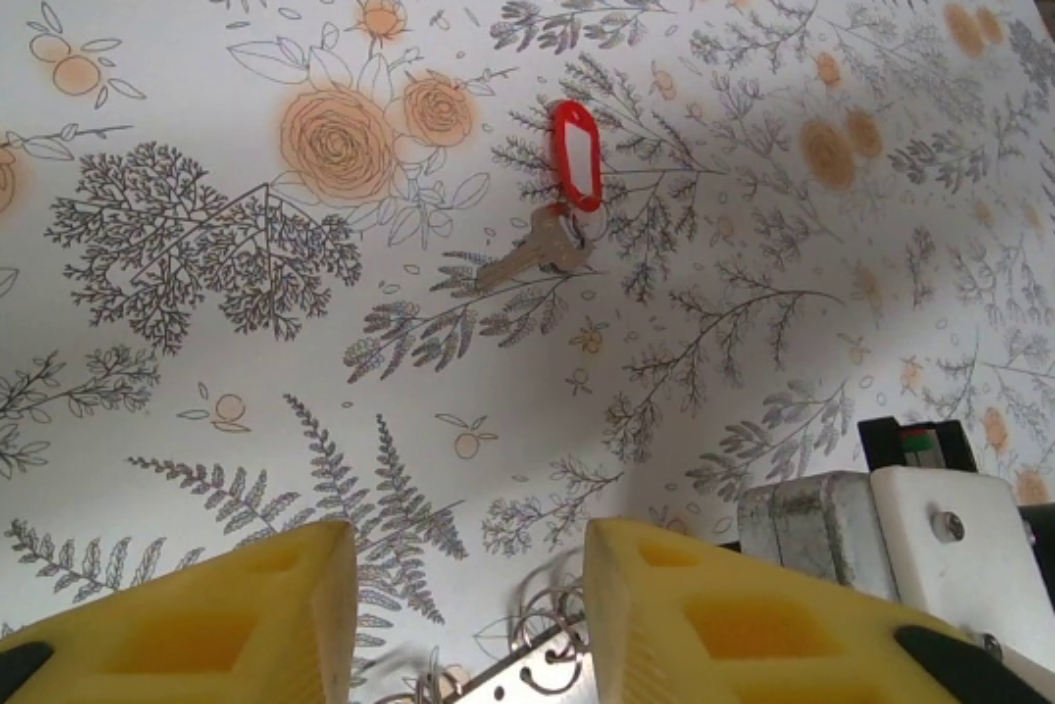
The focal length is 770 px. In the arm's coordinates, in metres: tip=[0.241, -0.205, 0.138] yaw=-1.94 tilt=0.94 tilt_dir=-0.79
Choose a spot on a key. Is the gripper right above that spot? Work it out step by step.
Key: at (550, 244)
Going straight down, the gripper lands at: (234, 564)
Offset right in the picture ≈ 0.102 m
Offset up in the picture ≈ 0.108 m
Picture right, in the arm's axes = (cos(yaw), sin(yaw)) = (cos(-1.94), sin(-1.94)) = (-0.361, -0.933)
Picture up, in the arm's axes = (-sin(yaw), cos(yaw)) = (0.933, -0.361)
Move = offset right · picture right + offset up · picture up = 0.102 · (-0.361, -0.933) + 0.108 · (0.933, -0.361) = (0.064, -0.134) m
Target = tip + move = (0.241, -0.205) + (0.064, -0.134) = (0.305, -0.339) m
Length of the move = √(0.064² + (-0.134)²) = 0.148 m
Lined up (within 0.02 m)? 0.148 ≥ 0.02, so no
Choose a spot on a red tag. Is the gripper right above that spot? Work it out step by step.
Red tag: at (575, 124)
Going straight down, the gripper lands at: (234, 564)
Offset right in the picture ≈ 0.113 m
Offset up in the picture ≈ 0.160 m
Picture right, in the arm's axes = (cos(yaw), sin(yaw)) = (cos(-1.94), sin(-1.94)) = (-0.361, -0.933)
Picture up, in the arm's axes = (-sin(yaw), cos(yaw)) = (0.933, -0.361)
Move = offset right · picture right + offset up · picture up = 0.113 · (-0.361, -0.933) + 0.160 · (0.933, -0.361) = (0.108, -0.163) m
Target = tip + move = (0.241, -0.205) + (0.108, -0.163) = (0.349, -0.368) m
Length of the move = √(0.108² + (-0.163)²) = 0.196 m
Lined up (within 0.02 m)? 0.196 ≥ 0.02, so no
